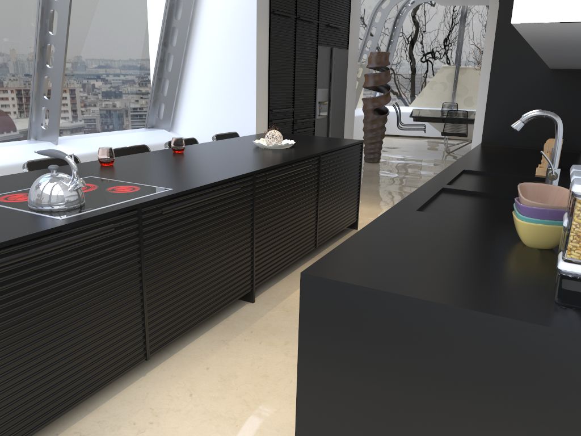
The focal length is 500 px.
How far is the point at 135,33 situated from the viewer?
5466 mm

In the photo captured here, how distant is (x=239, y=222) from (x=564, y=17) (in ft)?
6.99

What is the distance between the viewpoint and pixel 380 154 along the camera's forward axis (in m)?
8.68

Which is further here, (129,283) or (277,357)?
(277,357)

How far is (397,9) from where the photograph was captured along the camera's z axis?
38.1 ft

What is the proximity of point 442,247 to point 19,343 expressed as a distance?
1501mm

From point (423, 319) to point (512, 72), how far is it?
380 centimetres

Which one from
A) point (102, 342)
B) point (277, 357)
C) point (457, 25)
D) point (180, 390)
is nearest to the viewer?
point (102, 342)

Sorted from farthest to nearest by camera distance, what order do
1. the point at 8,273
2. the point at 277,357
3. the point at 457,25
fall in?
the point at 457,25
the point at 277,357
the point at 8,273

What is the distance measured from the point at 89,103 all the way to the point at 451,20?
30.3ft

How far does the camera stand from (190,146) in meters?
3.93

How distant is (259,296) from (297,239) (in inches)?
21.9

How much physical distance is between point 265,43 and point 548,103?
9.62 feet

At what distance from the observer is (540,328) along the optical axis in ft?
3.86

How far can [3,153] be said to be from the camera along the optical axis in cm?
435

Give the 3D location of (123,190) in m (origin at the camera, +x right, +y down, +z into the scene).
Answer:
(-0.79, -0.13, 2.39)

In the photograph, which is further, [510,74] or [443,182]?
[510,74]

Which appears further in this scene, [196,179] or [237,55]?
[237,55]

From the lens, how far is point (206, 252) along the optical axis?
2684mm

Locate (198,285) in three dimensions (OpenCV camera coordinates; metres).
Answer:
(-0.49, 0.35, 2.65)

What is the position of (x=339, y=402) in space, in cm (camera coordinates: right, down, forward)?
(14, 55, 149)

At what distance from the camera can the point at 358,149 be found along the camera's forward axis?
455 cm

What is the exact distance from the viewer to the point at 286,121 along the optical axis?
616 centimetres
